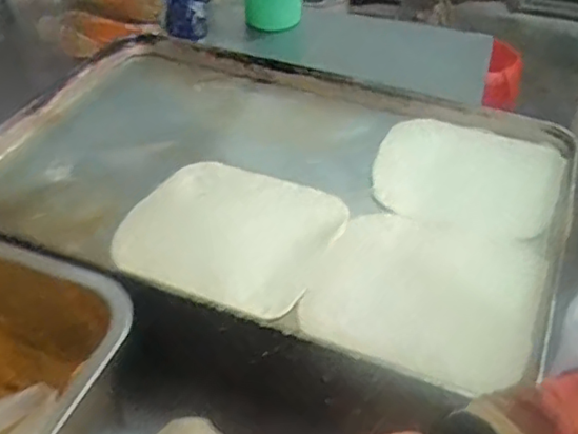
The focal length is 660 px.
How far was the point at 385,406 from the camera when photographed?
518 millimetres

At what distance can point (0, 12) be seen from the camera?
108.5 centimetres

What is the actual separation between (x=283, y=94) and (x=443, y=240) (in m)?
0.31

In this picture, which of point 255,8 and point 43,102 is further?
point 255,8

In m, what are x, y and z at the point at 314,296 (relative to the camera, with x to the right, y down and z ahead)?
(0.022, 0.070, 0.579)

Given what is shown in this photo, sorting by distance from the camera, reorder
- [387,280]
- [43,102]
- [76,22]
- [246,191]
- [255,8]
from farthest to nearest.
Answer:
[255,8]
[76,22]
[43,102]
[246,191]
[387,280]

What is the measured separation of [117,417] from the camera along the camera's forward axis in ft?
1.90

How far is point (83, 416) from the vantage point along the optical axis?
1.861ft

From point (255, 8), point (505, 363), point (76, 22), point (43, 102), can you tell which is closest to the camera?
point (505, 363)

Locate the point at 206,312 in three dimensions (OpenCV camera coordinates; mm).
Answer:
(-68, 79, 545)

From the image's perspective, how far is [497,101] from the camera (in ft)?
6.92

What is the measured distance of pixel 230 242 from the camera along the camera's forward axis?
61.7 cm

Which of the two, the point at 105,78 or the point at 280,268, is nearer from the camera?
the point at 280,268

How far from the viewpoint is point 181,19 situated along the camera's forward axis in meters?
1.04

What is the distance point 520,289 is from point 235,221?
0.27 m

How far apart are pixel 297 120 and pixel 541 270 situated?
354 millimetres

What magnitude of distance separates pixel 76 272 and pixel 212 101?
42.4 centimetres

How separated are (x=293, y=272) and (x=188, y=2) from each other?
0.60m

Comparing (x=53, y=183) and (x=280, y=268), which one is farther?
(x=53, y=183)

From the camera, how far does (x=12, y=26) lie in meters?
1.10

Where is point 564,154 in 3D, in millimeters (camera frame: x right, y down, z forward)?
(306, -70, 731)

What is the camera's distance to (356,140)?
761 millimetres

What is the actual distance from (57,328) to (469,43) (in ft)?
2.65
